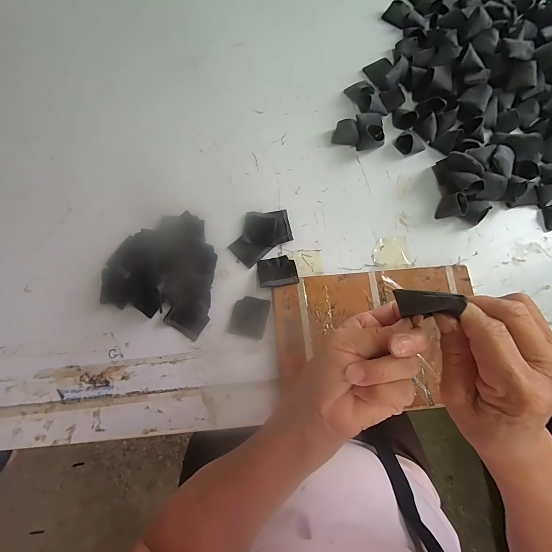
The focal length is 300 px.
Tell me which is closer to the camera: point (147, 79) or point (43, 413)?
point (43, 413)

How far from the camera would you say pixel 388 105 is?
1.661ft

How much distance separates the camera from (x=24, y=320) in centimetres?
42.4

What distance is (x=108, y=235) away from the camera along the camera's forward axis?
458mm

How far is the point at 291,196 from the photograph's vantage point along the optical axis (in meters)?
0.471

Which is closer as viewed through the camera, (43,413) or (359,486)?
(359,486)

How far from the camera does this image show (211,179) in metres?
0.481

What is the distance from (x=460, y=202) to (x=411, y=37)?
1.084 feet

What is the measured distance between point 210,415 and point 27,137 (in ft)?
1.865

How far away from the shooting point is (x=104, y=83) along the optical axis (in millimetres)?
576

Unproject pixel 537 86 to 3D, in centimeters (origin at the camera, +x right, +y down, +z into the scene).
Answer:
(42.2, -30.6, 48.0)

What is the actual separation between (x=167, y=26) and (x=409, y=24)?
475 mm

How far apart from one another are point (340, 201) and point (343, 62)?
0.284 meters

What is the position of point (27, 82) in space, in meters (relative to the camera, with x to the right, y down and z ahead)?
(-0.469, -0.367, 0.569)

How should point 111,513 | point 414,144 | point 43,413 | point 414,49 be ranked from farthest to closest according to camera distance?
point 111,513, point 414,49, point 414,144, point 43,413

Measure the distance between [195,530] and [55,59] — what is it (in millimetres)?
818

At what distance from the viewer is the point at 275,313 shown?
41.6 centimetres

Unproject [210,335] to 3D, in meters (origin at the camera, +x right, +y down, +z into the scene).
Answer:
(-0.090, 0.082, 0.415)

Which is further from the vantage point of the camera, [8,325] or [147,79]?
[147,79]

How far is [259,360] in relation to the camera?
40.6cm

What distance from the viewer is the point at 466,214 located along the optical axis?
1.456ft

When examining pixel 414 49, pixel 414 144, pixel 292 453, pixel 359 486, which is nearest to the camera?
pixel 292 453

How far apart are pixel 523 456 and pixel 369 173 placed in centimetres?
40.2
